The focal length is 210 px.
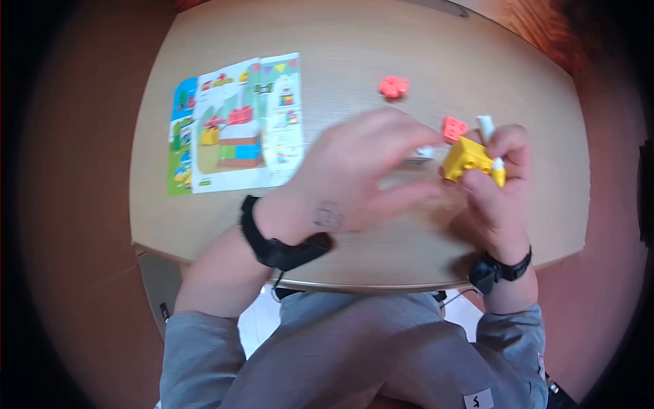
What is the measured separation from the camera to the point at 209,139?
26.2 cm

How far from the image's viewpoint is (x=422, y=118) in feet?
0.823

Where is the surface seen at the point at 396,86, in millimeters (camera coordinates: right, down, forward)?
(79, -142, 238)

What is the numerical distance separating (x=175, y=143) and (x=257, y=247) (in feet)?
0.808

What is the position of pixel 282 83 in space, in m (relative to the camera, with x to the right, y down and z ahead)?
(-0.075, -0.159, 0.260)

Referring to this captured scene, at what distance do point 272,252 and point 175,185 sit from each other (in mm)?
228

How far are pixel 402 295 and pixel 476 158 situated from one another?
25.7 centimetres

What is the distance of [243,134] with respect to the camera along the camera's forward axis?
0.260 m

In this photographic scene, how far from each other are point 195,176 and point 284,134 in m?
0.154

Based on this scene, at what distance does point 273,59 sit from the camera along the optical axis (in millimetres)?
254

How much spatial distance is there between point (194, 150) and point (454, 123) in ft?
1.246

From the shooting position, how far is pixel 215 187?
26.5 cm

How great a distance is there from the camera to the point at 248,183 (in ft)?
0.866

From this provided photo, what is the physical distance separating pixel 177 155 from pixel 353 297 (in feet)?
1.235

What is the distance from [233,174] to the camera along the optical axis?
264 millimetres

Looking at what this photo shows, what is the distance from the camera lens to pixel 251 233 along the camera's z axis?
0.186 meters

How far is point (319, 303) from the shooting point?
318 mm

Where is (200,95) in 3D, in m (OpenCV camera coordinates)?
(-0.218, -0.163, 0.257)
